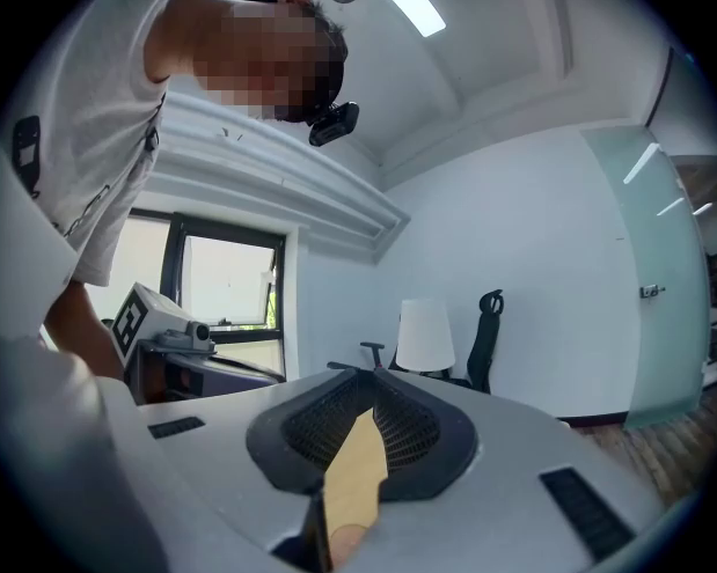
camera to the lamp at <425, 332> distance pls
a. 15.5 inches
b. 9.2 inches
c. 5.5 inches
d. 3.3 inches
a

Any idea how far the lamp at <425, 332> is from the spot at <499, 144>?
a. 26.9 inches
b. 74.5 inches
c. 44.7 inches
b

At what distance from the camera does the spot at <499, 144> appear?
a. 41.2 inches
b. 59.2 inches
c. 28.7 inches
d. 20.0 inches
a

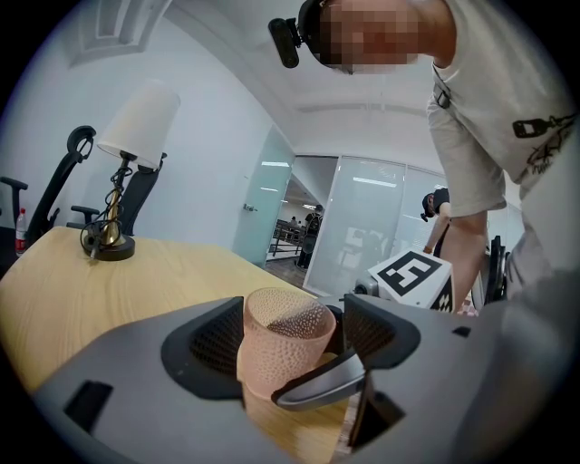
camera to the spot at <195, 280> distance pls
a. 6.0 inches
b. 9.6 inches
b

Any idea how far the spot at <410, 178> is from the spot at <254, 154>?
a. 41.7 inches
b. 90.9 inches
b

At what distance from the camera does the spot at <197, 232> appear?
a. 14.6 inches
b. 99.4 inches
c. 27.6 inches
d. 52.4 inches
d

